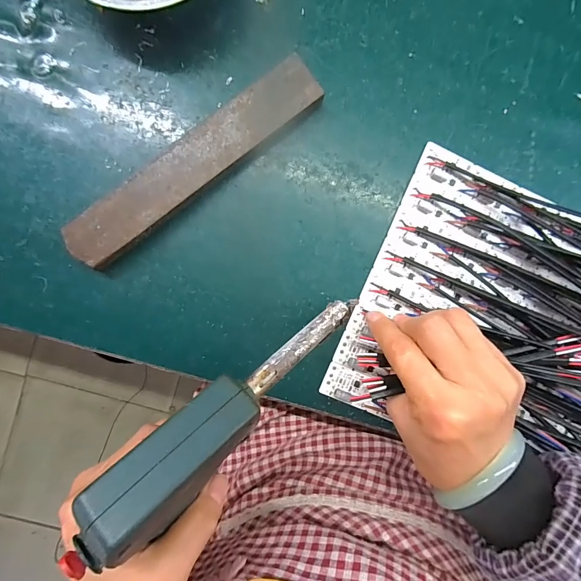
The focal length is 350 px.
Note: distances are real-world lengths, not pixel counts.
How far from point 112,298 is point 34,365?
923 millimetres

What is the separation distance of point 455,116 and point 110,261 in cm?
27.2

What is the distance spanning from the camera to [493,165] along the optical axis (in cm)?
26.4

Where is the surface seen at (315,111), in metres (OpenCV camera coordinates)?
(0.018, -0.131, 0.253)

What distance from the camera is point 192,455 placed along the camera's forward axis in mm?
148

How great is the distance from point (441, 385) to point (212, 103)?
9.36 inches

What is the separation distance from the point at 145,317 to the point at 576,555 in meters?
0.297

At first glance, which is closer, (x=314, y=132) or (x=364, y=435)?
(x=314, y=132)

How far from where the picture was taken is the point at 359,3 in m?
0.251

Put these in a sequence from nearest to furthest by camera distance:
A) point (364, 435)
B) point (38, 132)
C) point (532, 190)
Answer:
point (38, 132), point (532, 190), point (364, 435)

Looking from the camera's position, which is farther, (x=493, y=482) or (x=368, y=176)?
(x=368, y=176)

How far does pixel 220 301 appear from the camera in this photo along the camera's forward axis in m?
0.256

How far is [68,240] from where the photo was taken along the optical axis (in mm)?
231

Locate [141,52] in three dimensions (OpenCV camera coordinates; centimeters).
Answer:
(-10.4, -16.7, 24.2)

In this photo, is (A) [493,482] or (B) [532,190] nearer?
(A) [493,482]

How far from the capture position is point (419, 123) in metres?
0.257

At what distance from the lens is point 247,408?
0.164m

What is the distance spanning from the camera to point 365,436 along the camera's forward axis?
332mm

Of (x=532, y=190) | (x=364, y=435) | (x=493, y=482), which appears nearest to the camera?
(x=493, y=482)

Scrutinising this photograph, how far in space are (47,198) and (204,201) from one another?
0.110 meters

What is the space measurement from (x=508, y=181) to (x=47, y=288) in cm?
34.9

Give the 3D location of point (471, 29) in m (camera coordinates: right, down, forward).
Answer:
(0.134, -0.194, 0.258)

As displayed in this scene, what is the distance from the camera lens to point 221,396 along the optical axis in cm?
16.5
